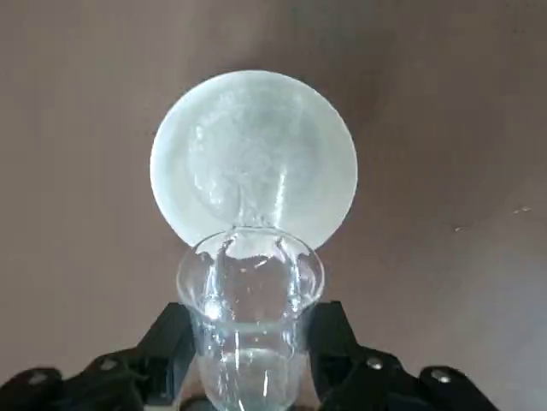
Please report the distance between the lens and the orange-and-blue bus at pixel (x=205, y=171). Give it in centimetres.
I don't see any orange-and-blue bus in this image.
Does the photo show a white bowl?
Yes.
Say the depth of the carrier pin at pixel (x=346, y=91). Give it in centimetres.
I can't answer that: there isn't a carrier pin in the photo.
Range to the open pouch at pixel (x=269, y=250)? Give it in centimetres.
I can't see the open pouch here.
